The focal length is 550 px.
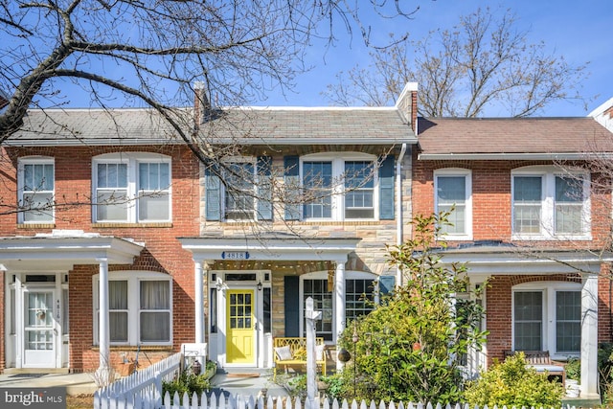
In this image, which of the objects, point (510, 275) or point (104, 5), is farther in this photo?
point (510, 275)

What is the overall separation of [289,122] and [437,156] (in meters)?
4.01

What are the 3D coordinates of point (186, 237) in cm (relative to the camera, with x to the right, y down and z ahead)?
(-282, 76, 1292)

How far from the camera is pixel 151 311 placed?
46.6ft

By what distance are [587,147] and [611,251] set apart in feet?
9.41

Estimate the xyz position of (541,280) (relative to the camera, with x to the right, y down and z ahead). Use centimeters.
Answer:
(603, 194, 1412)

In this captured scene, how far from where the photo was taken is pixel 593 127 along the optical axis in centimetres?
1545

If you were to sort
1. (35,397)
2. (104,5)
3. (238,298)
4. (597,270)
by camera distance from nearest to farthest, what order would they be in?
(104,5), (35,397), (597,270), (238,298)

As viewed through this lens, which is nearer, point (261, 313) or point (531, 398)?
point (531, 398)

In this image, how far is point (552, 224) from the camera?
13.9 meters

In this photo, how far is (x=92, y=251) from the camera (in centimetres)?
1246

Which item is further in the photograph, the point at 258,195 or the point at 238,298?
the point at 238,298

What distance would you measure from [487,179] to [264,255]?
19.6 feet

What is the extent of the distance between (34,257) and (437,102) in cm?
1892

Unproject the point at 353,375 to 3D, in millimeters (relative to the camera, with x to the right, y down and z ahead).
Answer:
(845, 3057, 9820)

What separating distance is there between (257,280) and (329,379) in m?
4.26

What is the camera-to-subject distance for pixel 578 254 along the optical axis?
12.4 metres

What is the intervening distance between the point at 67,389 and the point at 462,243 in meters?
9.77

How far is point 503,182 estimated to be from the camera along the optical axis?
14.0 m

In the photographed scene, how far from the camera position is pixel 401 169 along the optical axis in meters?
14.1

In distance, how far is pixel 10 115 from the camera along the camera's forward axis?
19.1 feet

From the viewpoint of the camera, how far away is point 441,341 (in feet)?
24.4

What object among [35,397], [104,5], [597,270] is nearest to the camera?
[104,5]
